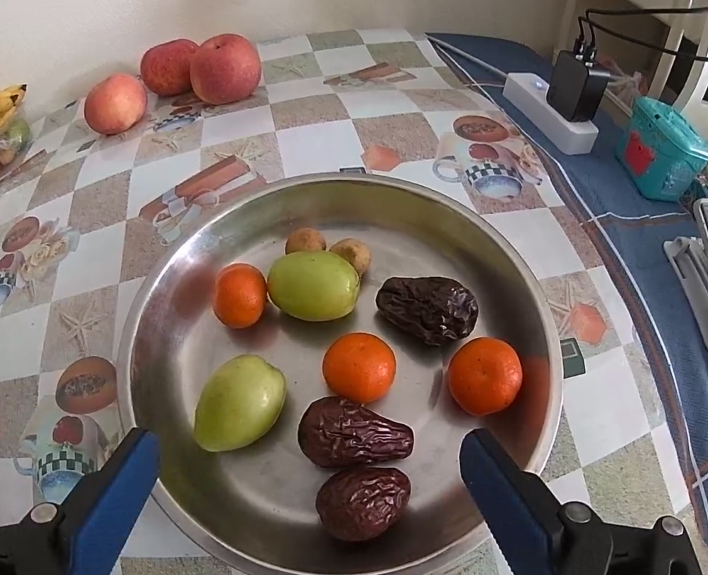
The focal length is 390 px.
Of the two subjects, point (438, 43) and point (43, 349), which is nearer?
point (43, 349)

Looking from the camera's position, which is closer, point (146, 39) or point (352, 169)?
point (352, 169)

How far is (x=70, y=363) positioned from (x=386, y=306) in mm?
211

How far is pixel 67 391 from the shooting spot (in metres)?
0.194

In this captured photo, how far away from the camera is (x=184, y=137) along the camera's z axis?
0.319m

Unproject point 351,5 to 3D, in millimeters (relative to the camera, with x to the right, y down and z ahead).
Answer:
(10, -397, 434)

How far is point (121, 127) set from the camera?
33.6 centimetres

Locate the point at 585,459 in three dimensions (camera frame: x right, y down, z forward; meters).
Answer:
(0.140, 0.095, 0.180)

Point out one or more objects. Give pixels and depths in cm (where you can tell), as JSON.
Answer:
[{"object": "teal box", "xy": [663, 158]}, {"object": "white power strip", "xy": [546, 113], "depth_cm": 33.3}, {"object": "metal plate", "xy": [529, 296], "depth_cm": 20.2}]

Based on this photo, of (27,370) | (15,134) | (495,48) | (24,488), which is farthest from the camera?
(495,48)

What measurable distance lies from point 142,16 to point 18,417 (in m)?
0.496

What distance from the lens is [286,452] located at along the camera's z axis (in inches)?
7.24

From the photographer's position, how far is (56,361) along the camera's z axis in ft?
0.670

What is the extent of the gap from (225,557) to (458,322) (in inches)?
6.26

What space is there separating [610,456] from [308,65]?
0.477 meters

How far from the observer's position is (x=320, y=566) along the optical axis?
0.431 feet

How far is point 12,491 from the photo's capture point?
14.9cm

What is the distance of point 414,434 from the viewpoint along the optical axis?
0.178 meters
